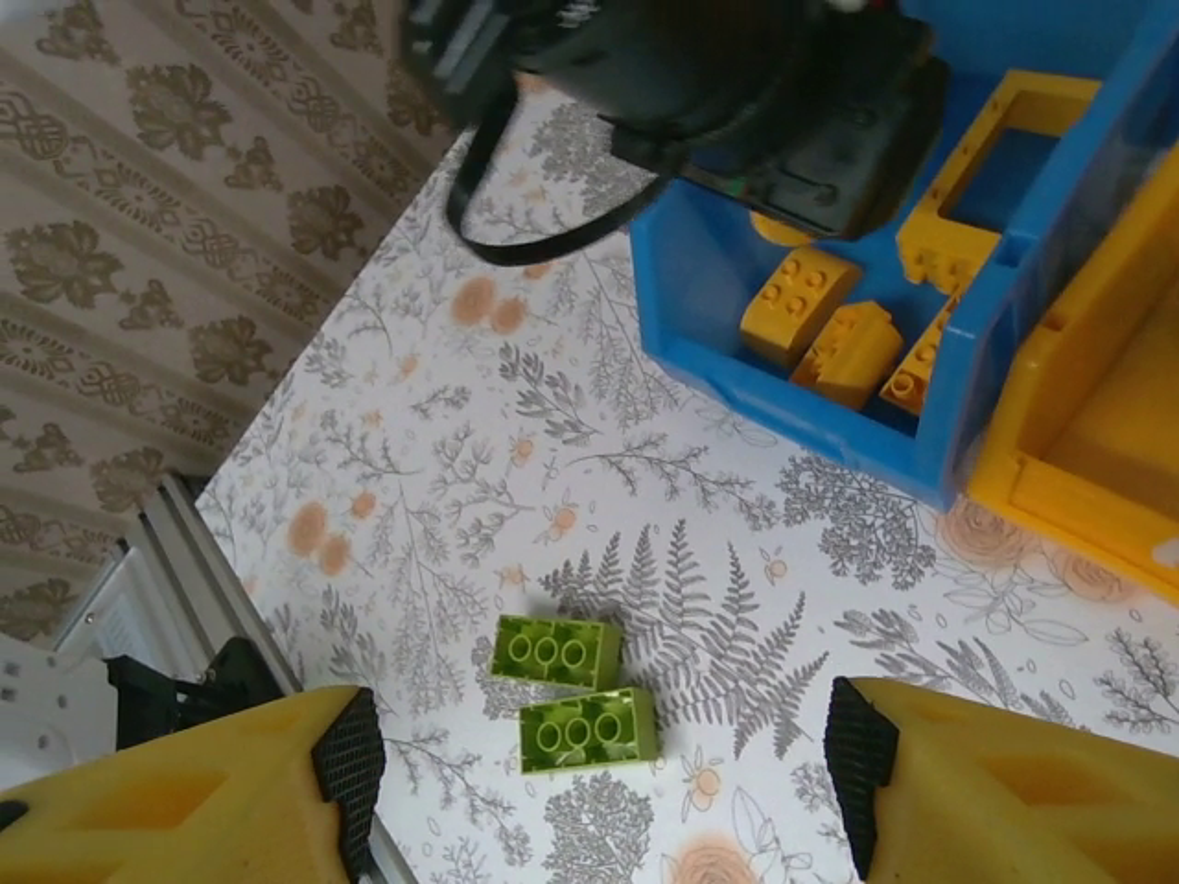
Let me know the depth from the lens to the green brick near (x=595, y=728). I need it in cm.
32.9 centimetres

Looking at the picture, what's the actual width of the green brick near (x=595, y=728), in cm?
3.2 centimetres

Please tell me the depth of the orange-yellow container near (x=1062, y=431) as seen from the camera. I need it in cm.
29.0 centimetres

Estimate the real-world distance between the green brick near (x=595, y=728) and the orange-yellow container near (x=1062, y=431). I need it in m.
0.237 metres

